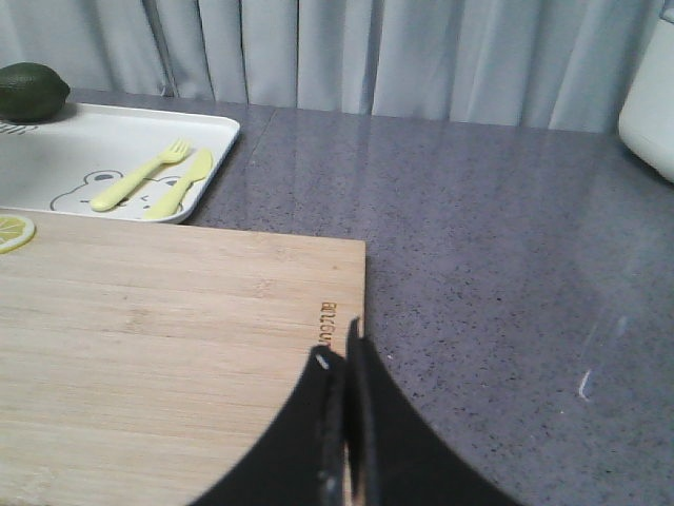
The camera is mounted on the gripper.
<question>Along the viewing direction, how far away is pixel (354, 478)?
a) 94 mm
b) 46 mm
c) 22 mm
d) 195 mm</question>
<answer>a</answer>
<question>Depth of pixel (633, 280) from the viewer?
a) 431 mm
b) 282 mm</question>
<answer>a</answer>
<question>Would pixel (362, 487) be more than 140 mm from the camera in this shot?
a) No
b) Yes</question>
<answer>a</answer>
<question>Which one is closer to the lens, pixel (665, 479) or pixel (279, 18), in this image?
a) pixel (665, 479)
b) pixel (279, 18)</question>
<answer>a</answer>
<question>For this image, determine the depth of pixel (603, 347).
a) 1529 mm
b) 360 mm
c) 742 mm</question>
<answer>b</answer>
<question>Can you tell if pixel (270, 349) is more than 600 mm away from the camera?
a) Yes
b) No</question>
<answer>b</answer>
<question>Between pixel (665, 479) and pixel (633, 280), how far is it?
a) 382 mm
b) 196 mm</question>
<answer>b</answer>
